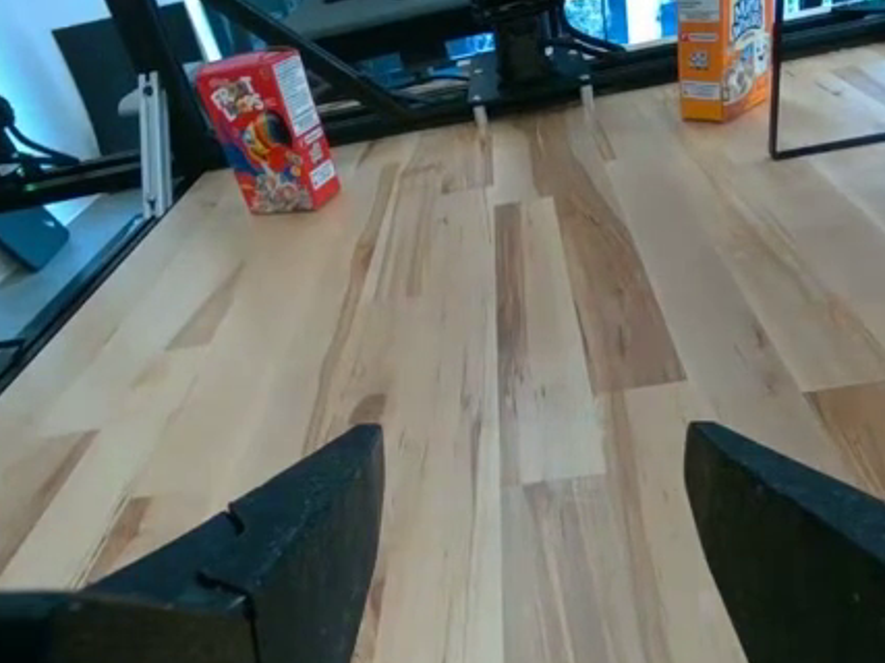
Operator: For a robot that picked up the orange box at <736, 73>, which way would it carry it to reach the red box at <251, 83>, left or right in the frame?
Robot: Left.
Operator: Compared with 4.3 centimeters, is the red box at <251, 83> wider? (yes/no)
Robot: Yes.
